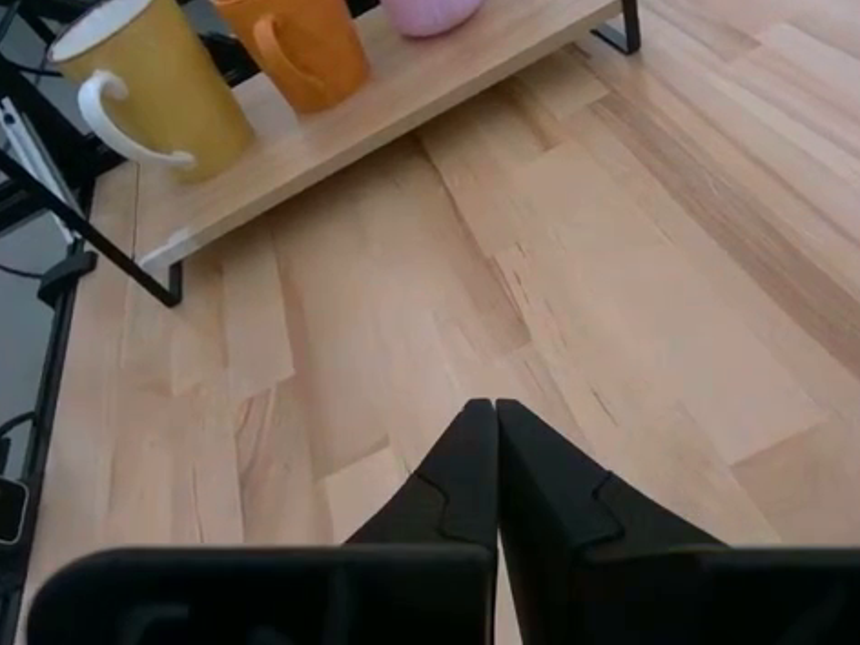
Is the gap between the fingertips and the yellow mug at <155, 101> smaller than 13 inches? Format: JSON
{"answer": false}
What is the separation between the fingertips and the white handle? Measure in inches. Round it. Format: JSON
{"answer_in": 16}
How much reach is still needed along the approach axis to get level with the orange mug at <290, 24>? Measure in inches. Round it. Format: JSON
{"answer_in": 14}
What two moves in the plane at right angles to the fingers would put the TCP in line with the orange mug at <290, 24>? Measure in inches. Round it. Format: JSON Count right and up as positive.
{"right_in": -5, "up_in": 4}
